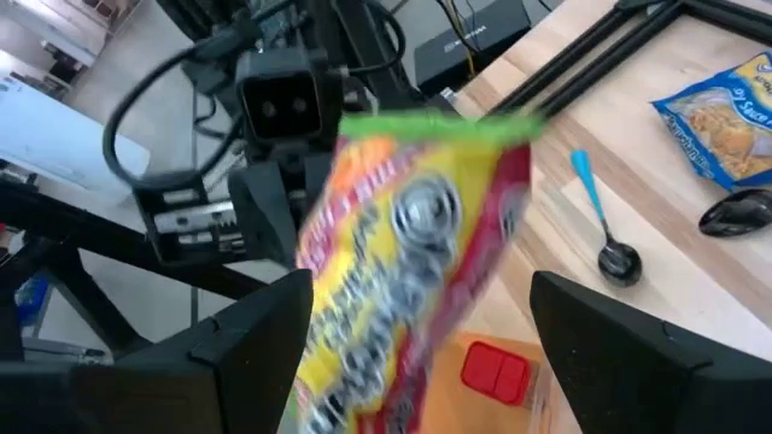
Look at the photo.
[request] lateral delta fingertips to the packet at (417,241)
[reply] 0.1 cm left.
[request] What is the distance between the camera and the packet at (417,241)?
[reply] Approx. 11.9 cm.
